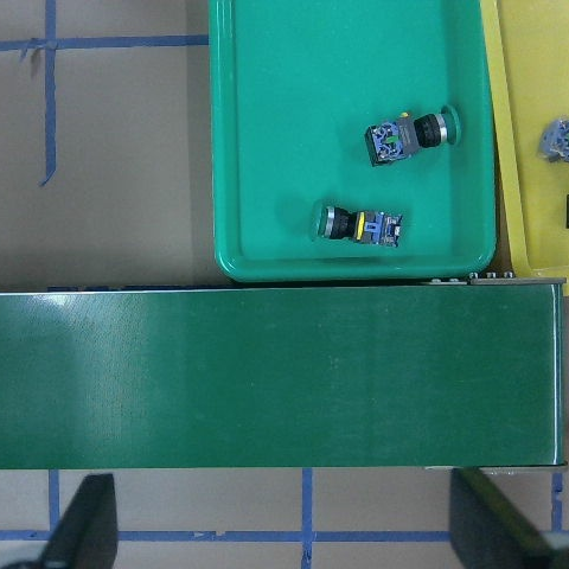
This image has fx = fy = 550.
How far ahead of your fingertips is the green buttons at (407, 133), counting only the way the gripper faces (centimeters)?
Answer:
roughly 35.0 centimetres
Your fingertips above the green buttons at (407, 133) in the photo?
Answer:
no
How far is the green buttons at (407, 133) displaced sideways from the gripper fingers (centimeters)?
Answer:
13.7 centimetres to the right
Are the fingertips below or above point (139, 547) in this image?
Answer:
above
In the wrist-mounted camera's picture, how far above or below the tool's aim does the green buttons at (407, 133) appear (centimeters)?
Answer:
15.5 centimetres up
